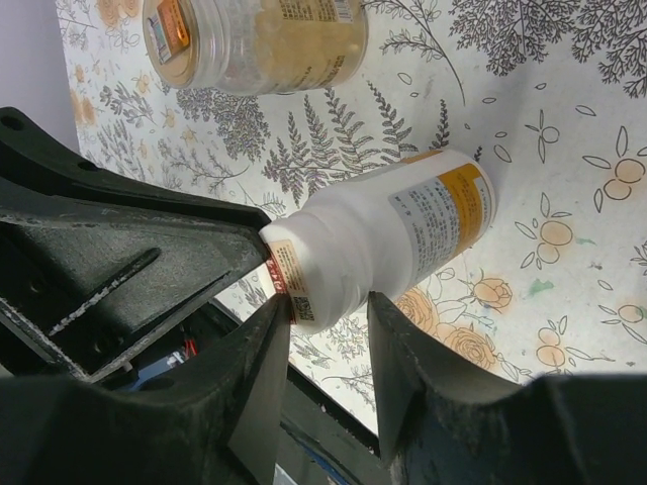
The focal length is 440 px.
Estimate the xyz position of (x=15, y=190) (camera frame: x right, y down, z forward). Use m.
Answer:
(-0.098, -0.017, 0.140)

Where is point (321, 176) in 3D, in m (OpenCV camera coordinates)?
(-0.001, -0.041, 0.269)

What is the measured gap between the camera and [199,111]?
13.26 inches

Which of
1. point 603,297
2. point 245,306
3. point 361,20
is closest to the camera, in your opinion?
point 603,297

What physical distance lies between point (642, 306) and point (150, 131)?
38.7cm

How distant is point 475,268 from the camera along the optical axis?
21.7 centimetres

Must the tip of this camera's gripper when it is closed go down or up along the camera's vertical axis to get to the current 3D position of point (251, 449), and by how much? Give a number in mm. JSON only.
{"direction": "down", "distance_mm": 17}

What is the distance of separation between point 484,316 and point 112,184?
18.1 cm

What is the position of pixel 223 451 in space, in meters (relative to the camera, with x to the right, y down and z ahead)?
(-0.014, 0.030, 0.062)

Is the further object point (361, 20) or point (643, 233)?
point (361, 20)

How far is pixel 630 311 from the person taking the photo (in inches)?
6.86

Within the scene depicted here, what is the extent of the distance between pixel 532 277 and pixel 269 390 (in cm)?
14.9

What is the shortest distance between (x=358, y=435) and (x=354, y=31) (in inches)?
10.87

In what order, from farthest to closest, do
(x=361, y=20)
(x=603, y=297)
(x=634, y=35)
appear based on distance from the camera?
(x=361, y=20) > (x=603, y=297) > (x=634, y=35)

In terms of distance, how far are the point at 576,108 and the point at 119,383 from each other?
40.2 cm

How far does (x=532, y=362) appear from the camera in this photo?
0.693ft

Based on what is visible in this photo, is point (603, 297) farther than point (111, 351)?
Yes

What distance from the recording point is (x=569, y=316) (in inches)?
7.54

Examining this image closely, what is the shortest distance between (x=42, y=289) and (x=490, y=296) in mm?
192

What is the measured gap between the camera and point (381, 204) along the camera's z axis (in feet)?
0.493

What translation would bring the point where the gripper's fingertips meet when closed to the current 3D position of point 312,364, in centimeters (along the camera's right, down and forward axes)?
(-1.0, 7.4, 18.9)

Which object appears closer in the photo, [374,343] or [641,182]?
[374,343]

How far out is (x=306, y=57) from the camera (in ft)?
0.636

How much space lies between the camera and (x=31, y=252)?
0.152 metres

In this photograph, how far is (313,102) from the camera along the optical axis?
0.255 meters

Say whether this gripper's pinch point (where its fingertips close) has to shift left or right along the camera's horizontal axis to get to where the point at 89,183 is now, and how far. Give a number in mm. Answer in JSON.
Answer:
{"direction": "left", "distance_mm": 86}

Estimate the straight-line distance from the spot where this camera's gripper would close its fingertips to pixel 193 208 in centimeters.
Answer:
5.8
